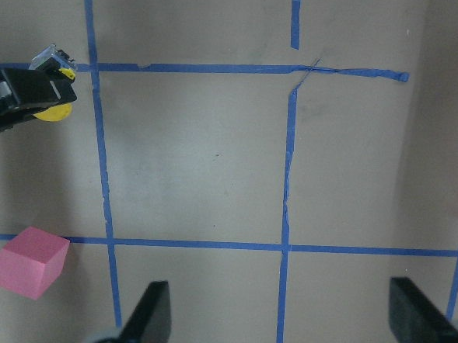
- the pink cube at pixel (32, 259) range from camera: 17.9 inches.
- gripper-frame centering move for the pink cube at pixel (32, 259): Left 11.4 inches, then down 4.0 inches.
